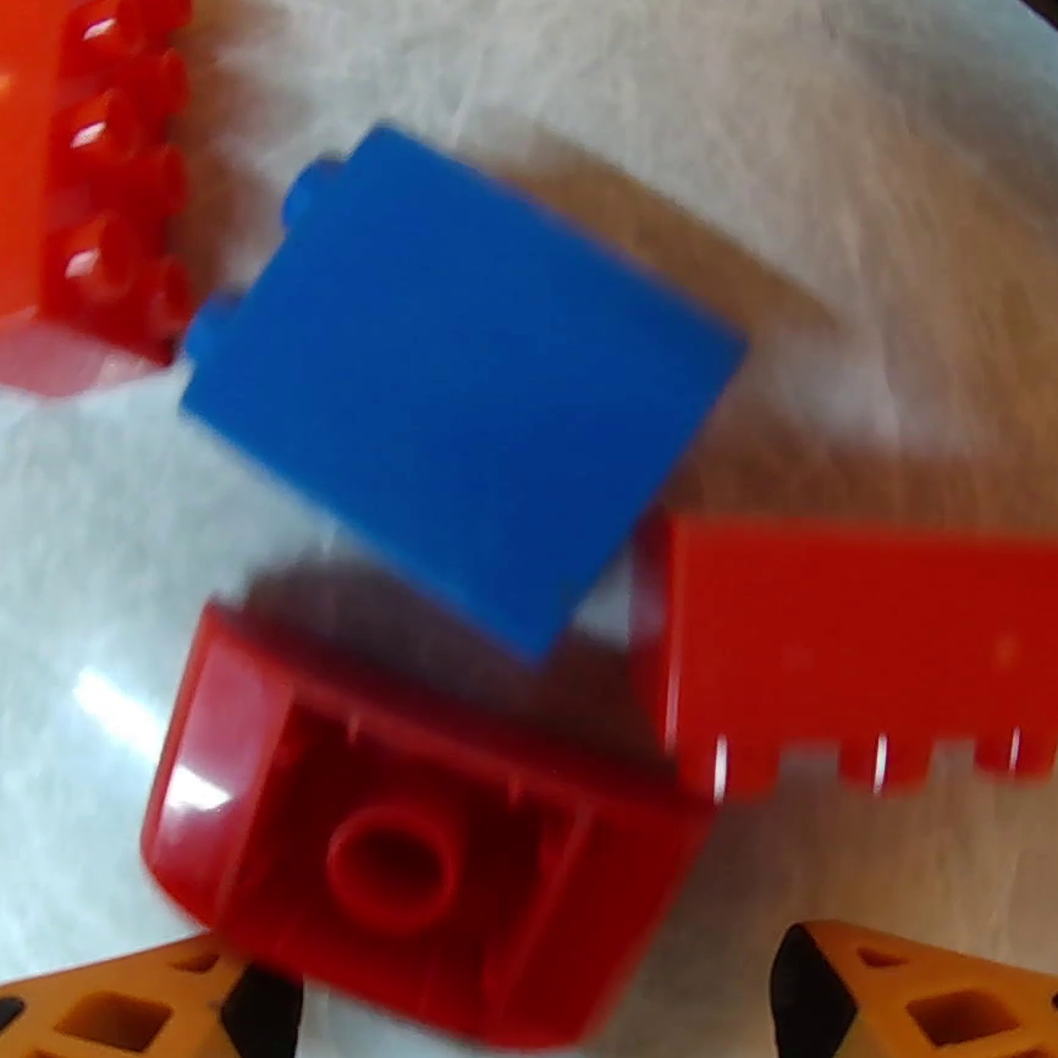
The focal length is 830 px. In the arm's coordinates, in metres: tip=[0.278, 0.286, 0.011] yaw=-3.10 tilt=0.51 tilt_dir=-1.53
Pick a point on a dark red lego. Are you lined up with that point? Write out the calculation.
Dark red lego: pixel (409, 830)
Spot straight below the gripper: (534, 947)
Offset right in the picture ~ -0.012 m
Offset up in the picture ~ 0.021 m
Picture right, in the arm's axes = (cos(yaw), sin(yaw)) = (cos(-3.10), sin(-3.10)) = (-0.999, -0.042)
Picture up, in the arm's axes = (-sin(yaw), cos(yaw)) = (0.042, -0.999)
Move = offset right * picture right + offset up * picture up = -0.012 * (-0.999, -0.042) + 0.021 * (0.042, -0.999) = (0.013, -0.020) m
Goal = tip + move = (0.278, 0.286) + (0.013, -0.020) = (0.291, 0.266) m
Length of the move = sqrt(0.013**2 + (-0.020)**2) = 0.024 m
Lined up (within 0.02 m)? 0.024 >= 0.02, so no
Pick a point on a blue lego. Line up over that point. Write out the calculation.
Blue lego: pixel (461, 378)
Spot straight below the gripper: (534, 947)
Offset right in the picture ~ -0.005 m
Offset up in the picture ~ 0.061 m
Picture right, in the arm's axes = (cos(yaw), sin(yaw)) = (cos(-3.10), sin(-3.10)) = (-0.999, -0.042)
Picture up, in the arm's axes = (-sin(yaw), cos(yaw)) = (0.042, -0.999)
Move = offset right * picture right + offset up * picture up = -0.005 * (-0.999, -0.042) + 0.061 * (0.042, -0.999) = (0.008, -0.061) m
Goal = tip + move = (0.278, 0.286) + (0.008, -0.061) = (0.286, 0.225) m
Length of the move = sqrt(0.008**2 + (-0.061)**2) = 0.062 m
Lined up already (within 0.02 m)? 0.062 >= 0.02, so no
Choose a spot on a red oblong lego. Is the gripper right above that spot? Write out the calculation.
Red oblong lego: pixel (937, 660)
Spot straight below the gripper: (534, 947)
Offset right in the picture ~ 0.035 m
Offset up in the picture ~ 0.038 m
Picture right, in the arm's axes = (cos(yaw), sin(yaw)) = (cos(-3.10), sin(-3.10)) = (-0.999, -0.042)
Picture up, in the arm's axes = (-sin(yaw), cos(yaw)) = (0.042, -0.999)
Move = offset right * picture right + offset up * picture up = 0.035 * (-0.999, -0.042) + 0.038 * (0.042, -0.999) = (-0.033, -0.039) m
Goal = tip + move = (0.278, 0.286) + (-0.033, -0.039) = (0.245, 0.247) m
Length of the move = sqrt((-0.033)**2 + (-0.039)**2) = 0.051 m
Lined up (within 0.02 m)? 0.051 >= 0.02, so no
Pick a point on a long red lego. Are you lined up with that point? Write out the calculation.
Long red lego: pixel (50, 147)
Spot straight below the gripper: (534, 947)
Offset right in the picture ~ -0.049 m
Offset up in the picture ~ 0.089 m
Picture right, in the arm's axes = (cos(yaw), sin(yaw)) = (cos(-3.10), sin(-3.10)) = (-0.999, -0.042)
Picture up, in the arm's axes = (-sin(yaw), cos(yaw)) = (0.042, -0.999)
Move = offset right * picture right + offset up * picture up = -0.049 * (-0.999, -0.042) + 0.089 * (0.042, -0.999) = (0.053, -0.087) m
Goal = tip + move = (0.278, 0.286) + (0.053, -0.087) = (0.331, 0.199) m
Length of the move = sqrt(0.053**2 + (-0.087)**2) = 0.102 m
Lined up (within 0.02 m)? 0.102 >= 0.02, so no
